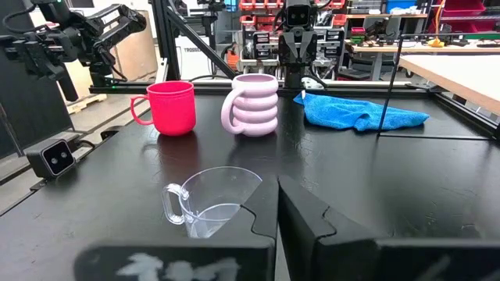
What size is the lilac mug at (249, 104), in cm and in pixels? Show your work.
Real size: about 12.1 cm
Endpoints: (248, 135), (250, 74)
Apparent size = sqrt((250 - 248)^2 + (135 - 74)^2) = 61 px
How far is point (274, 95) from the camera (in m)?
0.467
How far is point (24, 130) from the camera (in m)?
2.266
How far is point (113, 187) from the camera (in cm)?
35.0
